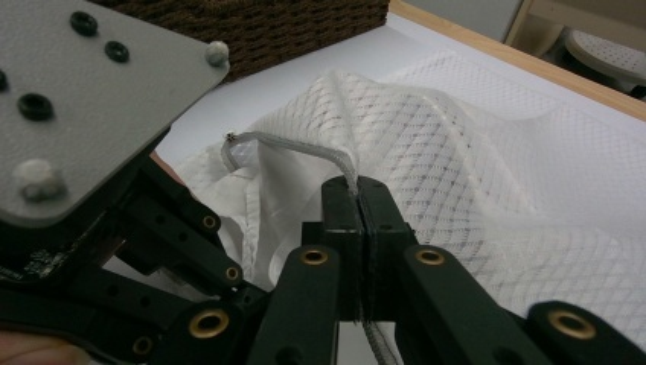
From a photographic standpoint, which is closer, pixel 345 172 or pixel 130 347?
pixel 130 347

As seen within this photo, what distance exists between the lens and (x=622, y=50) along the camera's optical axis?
1420 millimetres

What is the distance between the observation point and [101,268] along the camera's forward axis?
84 mm

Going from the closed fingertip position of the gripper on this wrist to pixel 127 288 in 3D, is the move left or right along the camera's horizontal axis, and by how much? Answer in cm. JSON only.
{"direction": "left", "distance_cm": 6.0}

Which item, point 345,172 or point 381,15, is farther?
point 381,15

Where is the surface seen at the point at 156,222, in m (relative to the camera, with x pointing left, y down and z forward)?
(0.049, 0.012, 0.097)

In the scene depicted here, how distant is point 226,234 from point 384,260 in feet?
0.338

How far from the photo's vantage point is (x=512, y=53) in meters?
0.395

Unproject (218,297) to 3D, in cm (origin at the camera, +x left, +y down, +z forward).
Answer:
(3.9, 4.4, 12.6)

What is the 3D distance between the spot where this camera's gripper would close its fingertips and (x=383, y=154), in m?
0.073

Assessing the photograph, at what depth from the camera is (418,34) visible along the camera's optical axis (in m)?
0.393

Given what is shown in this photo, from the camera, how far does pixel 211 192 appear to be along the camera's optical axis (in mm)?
194

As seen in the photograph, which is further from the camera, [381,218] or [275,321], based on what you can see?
[381,218]

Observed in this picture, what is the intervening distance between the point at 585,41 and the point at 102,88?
1.957m

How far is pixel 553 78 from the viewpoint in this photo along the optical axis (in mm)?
358

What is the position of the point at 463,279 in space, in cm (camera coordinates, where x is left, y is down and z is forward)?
(-3.3, 2.2, 7.6)

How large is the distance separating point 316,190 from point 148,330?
0.083m

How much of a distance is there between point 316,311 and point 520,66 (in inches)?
16.03

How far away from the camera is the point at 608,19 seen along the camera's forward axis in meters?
1.047

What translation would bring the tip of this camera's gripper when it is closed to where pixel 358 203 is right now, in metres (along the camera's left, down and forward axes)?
(-0.004, 0.001, 0.006)

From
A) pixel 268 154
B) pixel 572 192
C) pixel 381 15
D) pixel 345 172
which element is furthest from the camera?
pixel 381 15

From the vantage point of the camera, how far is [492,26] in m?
1.261

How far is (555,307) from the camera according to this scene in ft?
0.228

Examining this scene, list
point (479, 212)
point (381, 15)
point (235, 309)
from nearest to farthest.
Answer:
point (235, 309) → point (479, 212) → point (381, 15)

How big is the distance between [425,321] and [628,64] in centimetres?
186.8

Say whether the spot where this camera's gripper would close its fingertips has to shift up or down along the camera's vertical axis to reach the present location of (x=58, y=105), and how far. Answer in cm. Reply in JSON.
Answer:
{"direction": "up", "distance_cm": 1.7}
